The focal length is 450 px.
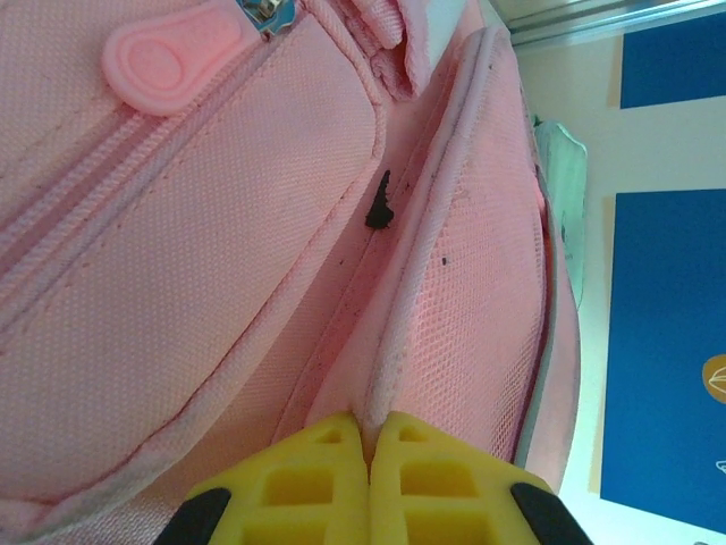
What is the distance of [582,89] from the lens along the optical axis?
1.981 ft

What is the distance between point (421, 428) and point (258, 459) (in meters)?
0.030

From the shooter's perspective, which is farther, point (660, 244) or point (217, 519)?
point (660, 244)

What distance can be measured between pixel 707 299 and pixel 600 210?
0.164 m

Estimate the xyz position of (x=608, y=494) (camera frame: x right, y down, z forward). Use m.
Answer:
(0.337, 0.306, 0.607)

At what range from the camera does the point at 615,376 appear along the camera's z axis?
0.597m

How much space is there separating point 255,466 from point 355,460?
1.6 centimetres

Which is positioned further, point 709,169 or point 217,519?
point 709,169

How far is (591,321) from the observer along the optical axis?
610mm

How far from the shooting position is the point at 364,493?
62 mm

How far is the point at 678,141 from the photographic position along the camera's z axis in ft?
1.803

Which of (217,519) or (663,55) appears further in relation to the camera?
(663,55)

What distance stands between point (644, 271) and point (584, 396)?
18.8 cm

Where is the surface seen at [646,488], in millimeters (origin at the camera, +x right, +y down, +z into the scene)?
(373, 287, 583)

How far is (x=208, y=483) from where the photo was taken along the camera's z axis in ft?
0.215

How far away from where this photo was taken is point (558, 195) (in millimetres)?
451

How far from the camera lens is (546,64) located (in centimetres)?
62.6

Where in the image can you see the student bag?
(227, 284)
